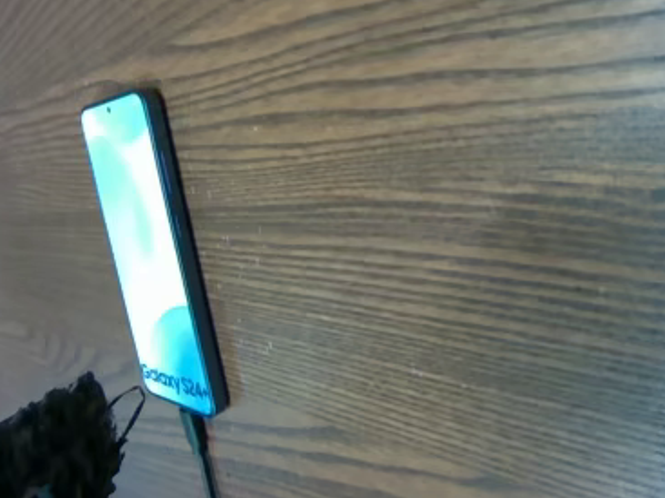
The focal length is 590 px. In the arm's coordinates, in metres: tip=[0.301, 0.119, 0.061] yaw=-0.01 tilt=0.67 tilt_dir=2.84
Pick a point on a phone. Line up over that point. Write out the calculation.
Phone: at (125, 122)
Where the gripper would land: (587, 280)
Gap right in the picture ≈ -0.220 m
Gap up in the picture ≈ 0.025 m
Picture right, in the arm's axes = (cos(yaw), sin(yaw)) = (cos(-0.01), sin(-0.01)) = (1.000, -0.010)
Picture up, in the arm's axes = (-sin(yaw), cos(yaw)) = (0.010, 1.000)
Move = gap right × picture right + gap up × picture up = -0.220 × (1.000, -0.010) + 0.025 × (0.010, 1.000) = (-0.220, 0.027) m
New position = tip + move = (0.301, 0.119) + (-0.220, 0.027) = (0.081, 0.146) m
Distance to move = √((-0.220)² + 0.027²) = 0.222 m
Already lined up (within 0.02 m)? 0.222 ≥ 0.02, so no
